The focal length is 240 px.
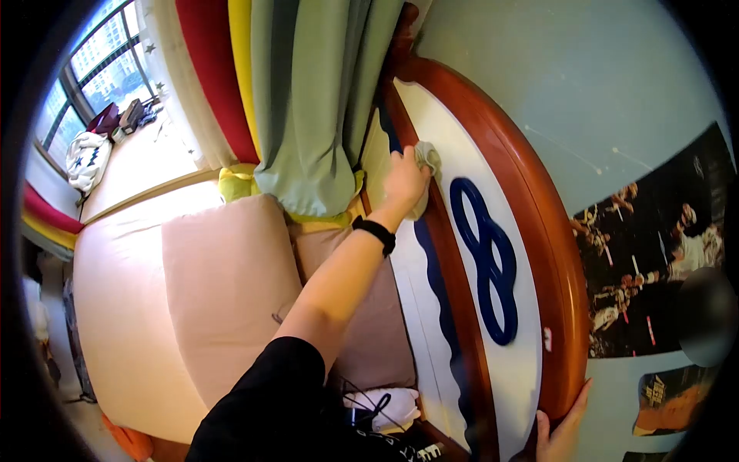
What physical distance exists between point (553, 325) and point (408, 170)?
34.1 cm

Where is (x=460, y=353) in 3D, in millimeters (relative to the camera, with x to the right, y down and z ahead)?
(169, 250, 439)

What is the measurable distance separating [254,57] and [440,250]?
0.585 metres

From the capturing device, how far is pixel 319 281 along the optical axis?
0.293 m

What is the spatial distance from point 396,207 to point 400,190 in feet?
0.119

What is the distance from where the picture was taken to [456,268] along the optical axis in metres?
0.440

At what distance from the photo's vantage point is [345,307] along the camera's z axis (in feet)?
0.990

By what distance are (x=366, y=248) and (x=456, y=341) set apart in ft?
1.000

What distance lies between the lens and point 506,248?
1.025 feet

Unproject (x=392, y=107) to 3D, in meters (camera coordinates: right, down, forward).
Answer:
(0.030, -0.340, 0.565)

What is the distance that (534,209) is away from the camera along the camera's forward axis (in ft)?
0.784

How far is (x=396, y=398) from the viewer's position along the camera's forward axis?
0.697 m

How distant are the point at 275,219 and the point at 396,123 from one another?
0.462 metres

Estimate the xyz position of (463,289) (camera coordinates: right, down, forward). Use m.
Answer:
(0.156, 0.103, 0.424)

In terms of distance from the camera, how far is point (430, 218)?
48.6 centimetres

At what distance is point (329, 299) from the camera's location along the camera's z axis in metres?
0.284

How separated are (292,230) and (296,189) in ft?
0.570

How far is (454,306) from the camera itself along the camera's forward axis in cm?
44.7
